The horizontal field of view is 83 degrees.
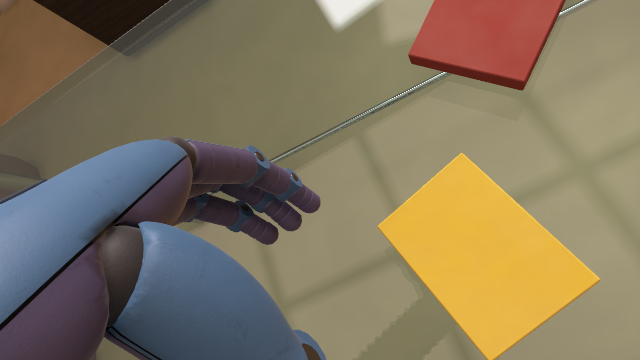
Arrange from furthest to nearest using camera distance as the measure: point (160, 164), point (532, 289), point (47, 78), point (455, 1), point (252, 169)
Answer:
point (47, 78), point (455, 1), point (532, 289), point (252, 169), point (160, 164)

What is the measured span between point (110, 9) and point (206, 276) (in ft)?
6.400

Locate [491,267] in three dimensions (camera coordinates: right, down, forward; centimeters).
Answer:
(14.9, 7.6, 31.8)

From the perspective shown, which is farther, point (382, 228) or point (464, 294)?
point (382, 228)

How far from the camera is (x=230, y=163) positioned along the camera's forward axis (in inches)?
6.14

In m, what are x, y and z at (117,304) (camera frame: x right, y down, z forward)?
(-0.042, 0.026, 0.076)

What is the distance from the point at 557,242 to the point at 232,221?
10.42 inches

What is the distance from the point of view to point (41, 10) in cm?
243.6

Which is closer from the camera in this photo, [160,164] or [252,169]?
[160,164]

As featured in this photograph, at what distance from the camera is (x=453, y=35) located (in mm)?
379

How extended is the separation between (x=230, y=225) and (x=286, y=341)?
0.416 ft

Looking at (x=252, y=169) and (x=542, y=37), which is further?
(x=542, y=37)

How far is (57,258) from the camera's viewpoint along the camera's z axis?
0.066 metres

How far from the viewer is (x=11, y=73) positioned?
240.4 centimetres

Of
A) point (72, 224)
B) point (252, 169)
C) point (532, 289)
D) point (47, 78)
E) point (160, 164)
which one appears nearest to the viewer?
point (72, 224)

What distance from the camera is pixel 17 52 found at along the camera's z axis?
2438 mm

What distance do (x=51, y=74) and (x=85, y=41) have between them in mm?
311

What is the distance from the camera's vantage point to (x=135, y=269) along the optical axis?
0.078 metres

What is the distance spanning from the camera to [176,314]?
0.078 meters

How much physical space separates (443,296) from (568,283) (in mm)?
98

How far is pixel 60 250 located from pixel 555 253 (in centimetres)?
34.0

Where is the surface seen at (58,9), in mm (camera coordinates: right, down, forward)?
(-1115, -727, 1557)

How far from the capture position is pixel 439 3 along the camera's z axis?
1.294 ft
